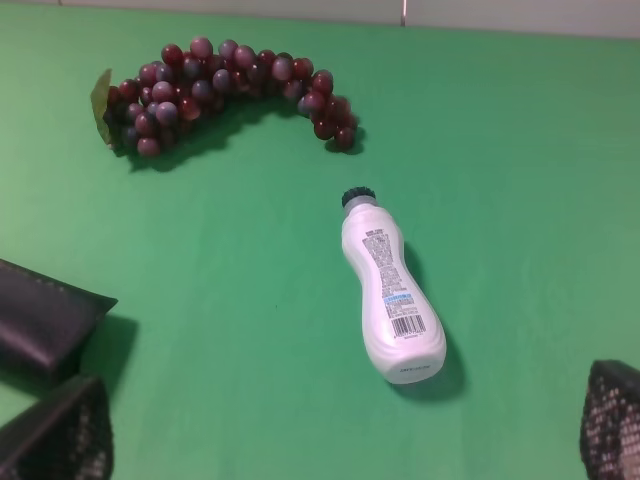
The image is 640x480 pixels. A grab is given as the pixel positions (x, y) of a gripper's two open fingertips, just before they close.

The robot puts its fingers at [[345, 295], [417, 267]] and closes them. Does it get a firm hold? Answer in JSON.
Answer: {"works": true}

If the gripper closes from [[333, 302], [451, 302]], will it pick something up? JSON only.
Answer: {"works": true}

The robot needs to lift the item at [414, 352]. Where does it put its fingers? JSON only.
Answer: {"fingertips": [[342, 290], [421, 277]]}

